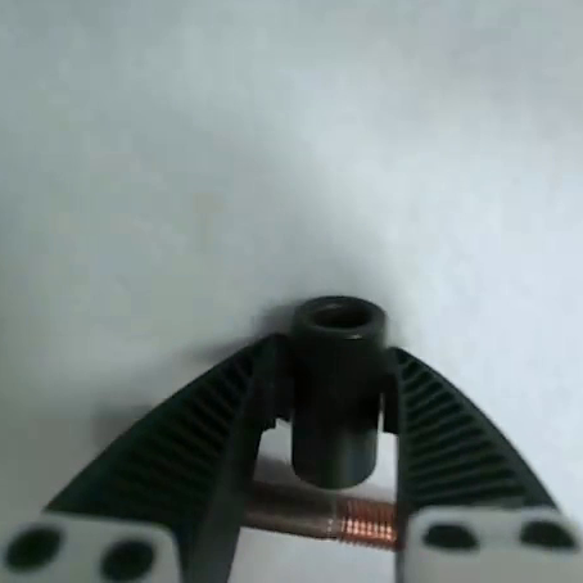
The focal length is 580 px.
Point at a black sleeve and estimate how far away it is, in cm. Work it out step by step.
Pixel: (338, 392)
Opposite edges: (342, 295), (345, 487)
Span in pixels = sqrt((345 - 342)^2 + (487 - 295)^2) = 192 px
Actual span ≈ 4.2 cm
Depth = focal length * actual span / span in pixels = 580 * 4.2 / 192 = 12.7 cm
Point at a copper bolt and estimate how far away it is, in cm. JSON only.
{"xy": [330, 516], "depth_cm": 13.8}
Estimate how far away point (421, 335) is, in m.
0.14
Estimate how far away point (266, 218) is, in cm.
12.8
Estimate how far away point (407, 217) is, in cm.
12.8
